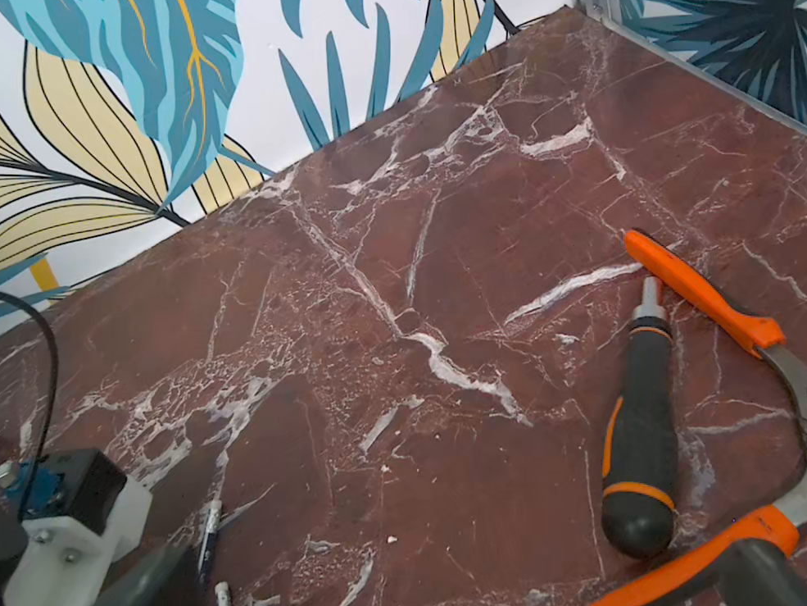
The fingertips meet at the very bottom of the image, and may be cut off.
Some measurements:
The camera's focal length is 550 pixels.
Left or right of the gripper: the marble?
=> Left
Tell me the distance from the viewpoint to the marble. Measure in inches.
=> 15.9 in
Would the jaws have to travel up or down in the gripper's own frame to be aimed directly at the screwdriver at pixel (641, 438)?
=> Down
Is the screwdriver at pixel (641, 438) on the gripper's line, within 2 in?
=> No
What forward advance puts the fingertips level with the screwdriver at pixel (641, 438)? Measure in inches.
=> 5.6 in
